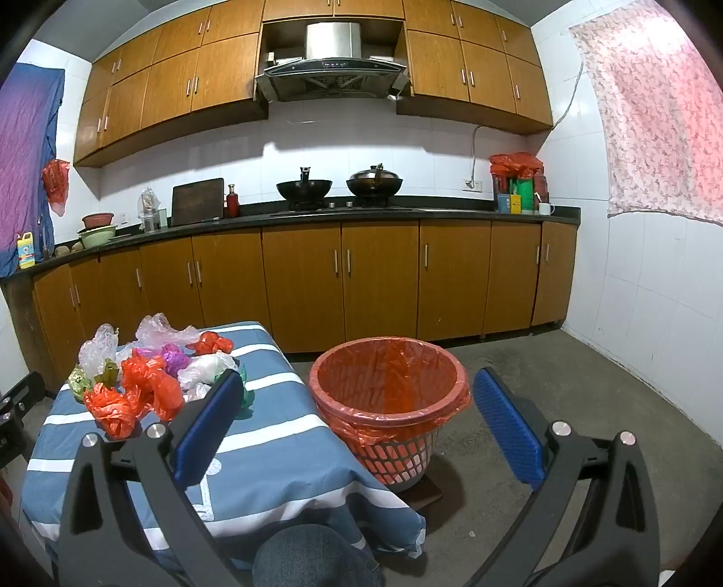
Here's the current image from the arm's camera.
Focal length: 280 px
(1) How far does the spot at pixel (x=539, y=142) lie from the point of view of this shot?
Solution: ~157.0 cm
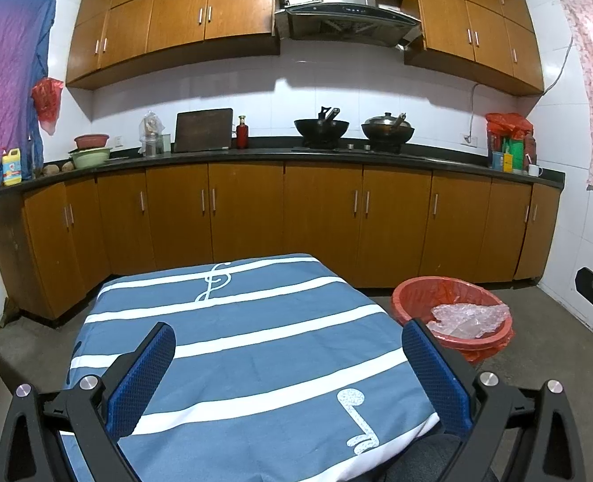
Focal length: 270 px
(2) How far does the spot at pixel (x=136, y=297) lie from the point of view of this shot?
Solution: ~50.4 cm
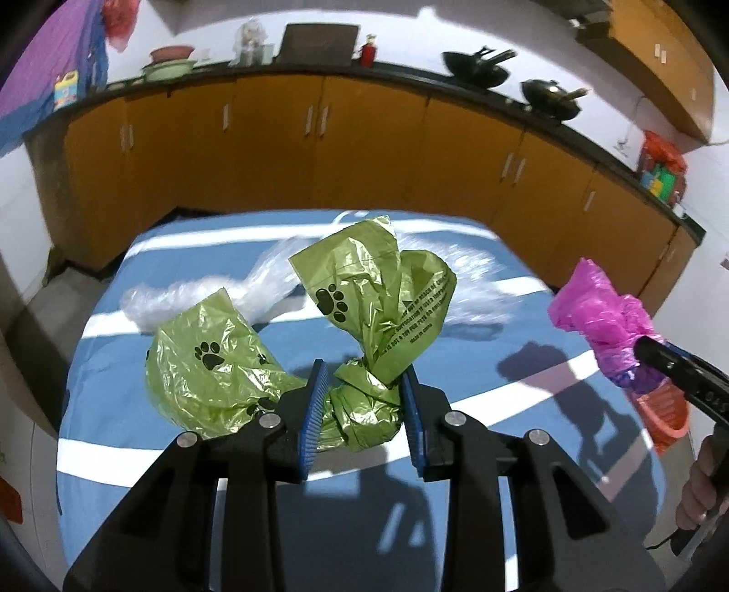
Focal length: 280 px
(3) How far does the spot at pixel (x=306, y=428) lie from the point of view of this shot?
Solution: ~7.3 cm
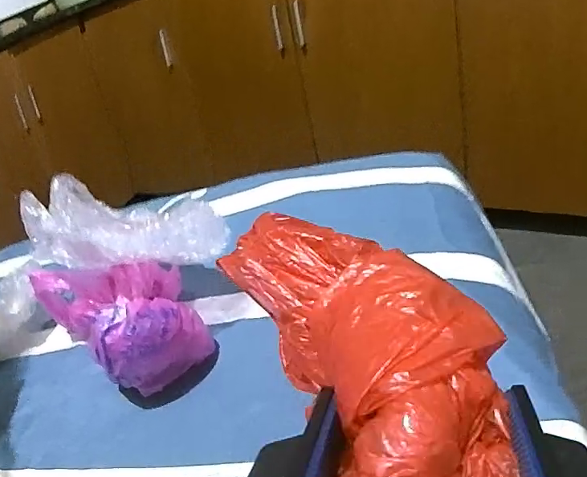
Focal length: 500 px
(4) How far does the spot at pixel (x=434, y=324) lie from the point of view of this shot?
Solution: ~11.1 cm
